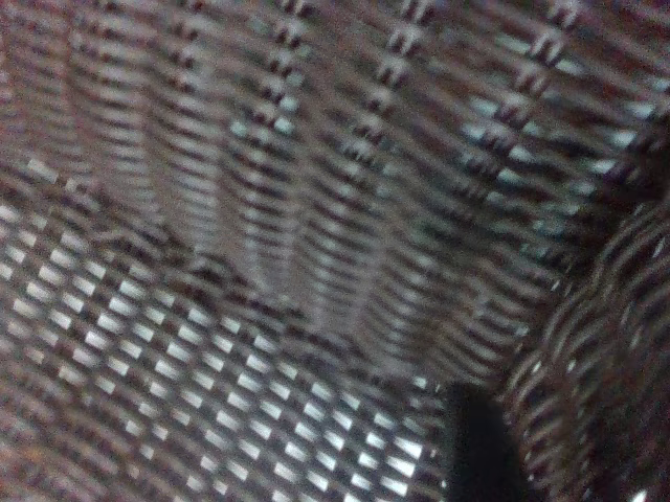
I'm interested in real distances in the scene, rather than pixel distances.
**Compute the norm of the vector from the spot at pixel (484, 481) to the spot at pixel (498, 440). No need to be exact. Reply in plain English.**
Straight-line distance, the spot at pixel (484, 481) to the spot at pixel (498, 440): 1 centimeter.

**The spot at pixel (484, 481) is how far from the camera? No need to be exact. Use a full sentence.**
The camera is separated from the spot at pixel (484, 481) by 9 centimeters.

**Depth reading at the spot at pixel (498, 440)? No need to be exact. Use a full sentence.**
Along the camera's viewing axis, the spot at pixel (498, 440) is 10 centimeters out.

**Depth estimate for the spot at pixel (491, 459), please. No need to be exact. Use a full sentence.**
From the viewpoint of this photo, the spot at pixel (491, 459) is 9 centimeters away.

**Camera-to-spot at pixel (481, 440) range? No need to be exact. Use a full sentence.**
Relative to the camera, the spot at pixel (481, 440) sits at a depth of 10 centimeters.

